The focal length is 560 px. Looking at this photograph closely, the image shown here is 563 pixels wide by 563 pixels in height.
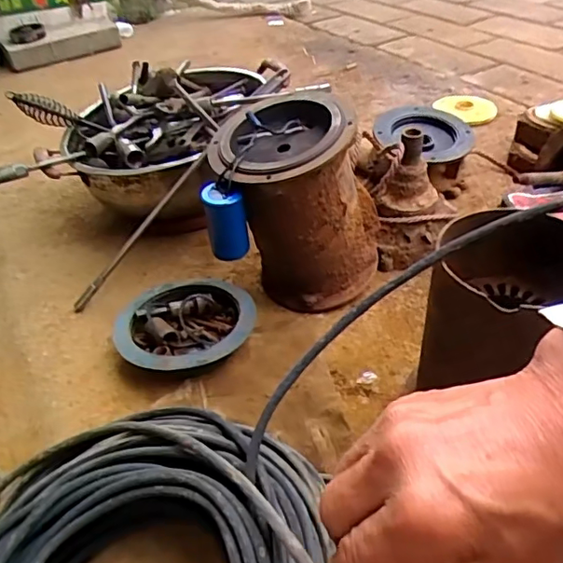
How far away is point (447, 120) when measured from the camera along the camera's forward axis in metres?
0.842

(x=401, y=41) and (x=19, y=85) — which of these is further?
(x=19, y=85)

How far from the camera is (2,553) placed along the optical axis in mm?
380

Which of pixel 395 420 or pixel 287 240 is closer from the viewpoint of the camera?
pixel 395 420

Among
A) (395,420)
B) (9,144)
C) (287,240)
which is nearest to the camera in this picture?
(395,420)

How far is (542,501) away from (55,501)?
1.124ft

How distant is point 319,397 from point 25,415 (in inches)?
12.19

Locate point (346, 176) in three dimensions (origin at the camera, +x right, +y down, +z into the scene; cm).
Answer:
(6.5, -10.6, 56.3)

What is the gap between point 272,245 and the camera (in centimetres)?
60.8

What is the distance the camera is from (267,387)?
0.558 m

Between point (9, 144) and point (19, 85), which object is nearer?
point (9, 144)

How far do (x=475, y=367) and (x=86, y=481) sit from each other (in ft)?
1.000

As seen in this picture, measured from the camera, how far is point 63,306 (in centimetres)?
69.6

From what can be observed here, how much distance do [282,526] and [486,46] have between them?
131.1 cm

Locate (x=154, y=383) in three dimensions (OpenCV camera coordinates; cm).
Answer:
(-13.3, 10.7, 58.4)

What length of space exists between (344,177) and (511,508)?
408mm

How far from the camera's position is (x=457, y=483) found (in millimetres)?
196

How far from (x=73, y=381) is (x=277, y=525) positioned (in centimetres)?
34.2

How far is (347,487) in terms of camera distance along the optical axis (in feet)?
0.752

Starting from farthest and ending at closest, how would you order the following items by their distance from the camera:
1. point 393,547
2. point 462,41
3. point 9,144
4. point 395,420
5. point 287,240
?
point 462,41 → point 9,144 → point 287,240 → point 395,420 → point 393,547

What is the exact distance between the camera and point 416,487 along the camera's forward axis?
0.644 ft

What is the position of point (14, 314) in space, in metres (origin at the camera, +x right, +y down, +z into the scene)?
(-0.338, 0.042, 0.706)

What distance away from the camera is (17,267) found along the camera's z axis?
78.8cm
